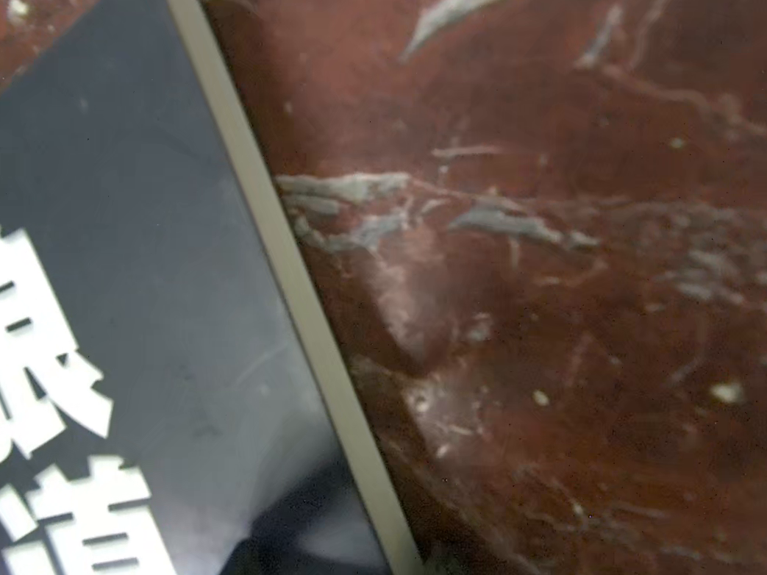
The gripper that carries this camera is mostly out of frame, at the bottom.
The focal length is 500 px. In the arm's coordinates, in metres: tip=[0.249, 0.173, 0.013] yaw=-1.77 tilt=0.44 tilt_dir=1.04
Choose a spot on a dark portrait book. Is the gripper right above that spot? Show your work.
Dark portrait book: pixel (105, 458)
Going straight down, the gripper lands at: (343, 563)
Error right in the image ≈ -0.047 m
Error up in the image ≈ 0.016 m
Image right, in the arm's axes = (cos(yaw), sin(yaw)) = (cos(-1.77), sin(-1.77)) = (-0.198, -0.980)
Image up, in the arm's axes = (-sin(yaw), cos(yaw)) = (0.980, -0.198)
Move = error right × image right + error up × image up = -0.047 × (-0.198, -0.980) + 0.016 × (0.980, -0.198) = (0.025, 0.043) m
New position = tip + move = (0.249, 0.173) + (0.025, 0.043) = (0.274, 0.216) m
Distance to move = √(0.025² + 0.043²) = 0.050 m
Lined up (within 0.02 m)? 0.050 ≥ 0.02, so no
